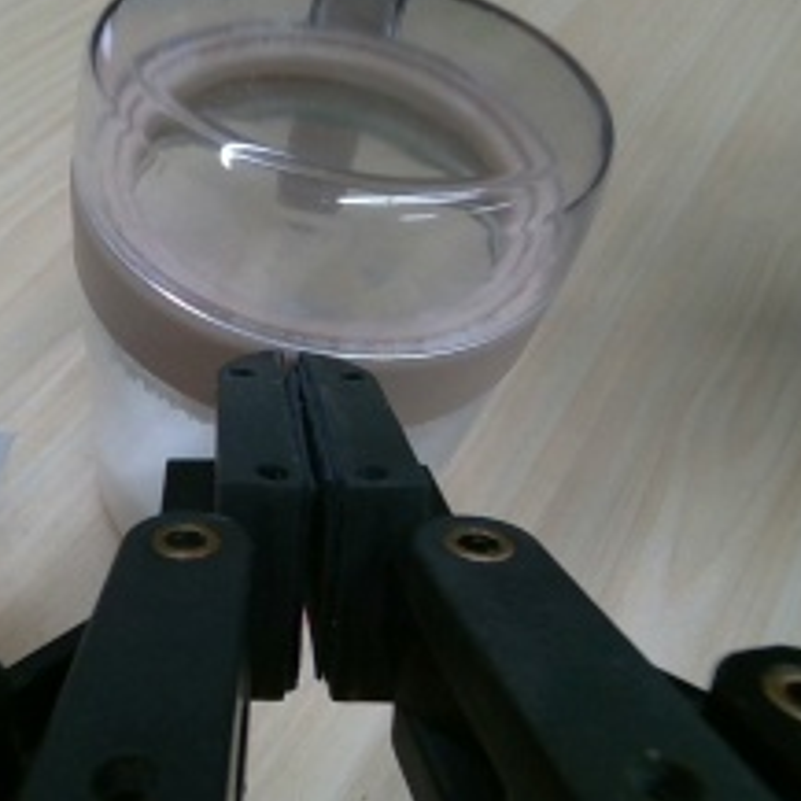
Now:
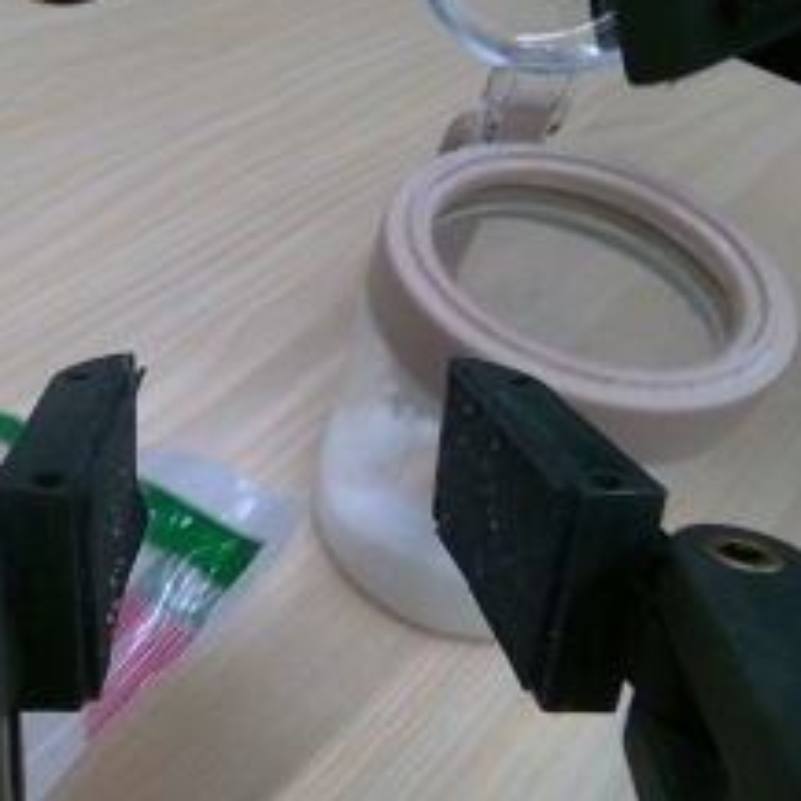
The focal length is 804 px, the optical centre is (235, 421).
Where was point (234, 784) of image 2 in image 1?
hidden
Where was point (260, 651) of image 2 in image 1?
[36, 594]
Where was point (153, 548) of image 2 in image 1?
out of view
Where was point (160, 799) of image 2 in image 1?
out of view
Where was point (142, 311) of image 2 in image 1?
out of view
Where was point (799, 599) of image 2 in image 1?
on the gripper
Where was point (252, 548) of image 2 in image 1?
out of view
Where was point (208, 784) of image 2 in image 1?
out of view
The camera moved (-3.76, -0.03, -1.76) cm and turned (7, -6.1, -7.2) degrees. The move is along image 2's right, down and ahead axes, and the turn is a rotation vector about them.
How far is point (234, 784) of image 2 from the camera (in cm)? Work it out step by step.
Same point in image 1: hidden, so can't triangulate
Estimated depth ~ 17.6 cm
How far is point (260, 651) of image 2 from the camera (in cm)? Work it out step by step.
Same point in image 1: (36, 594)
Lens distortion: small
Without the rotation = (36, 594) rotated by (-7, 6.1, 7.2) degrees = (93, 673)
Shift in x = 93 - 260 = -167 px
Pixels from centre = 93 - 235 = -142 px
Depth = (focal length * move right - pixels from centre * move ahead) / shift = (804 * (-3.76) - (-142) * (-1.76)) / (-167) = (-3023.04 - 249.92) / (-167) = -3272.96 / (-167) = 19.6 cm
